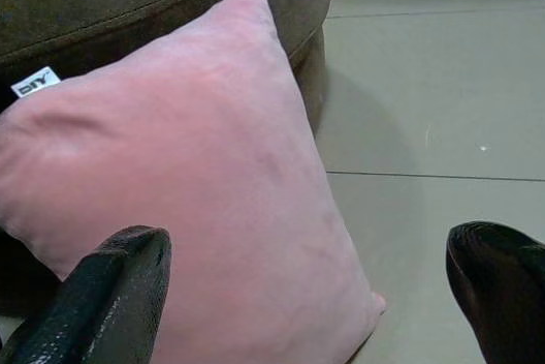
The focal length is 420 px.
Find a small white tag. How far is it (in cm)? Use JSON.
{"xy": [43, 78], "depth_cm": 29.7}
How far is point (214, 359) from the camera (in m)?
0.313
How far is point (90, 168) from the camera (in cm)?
26.9
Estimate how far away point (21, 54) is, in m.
0.308
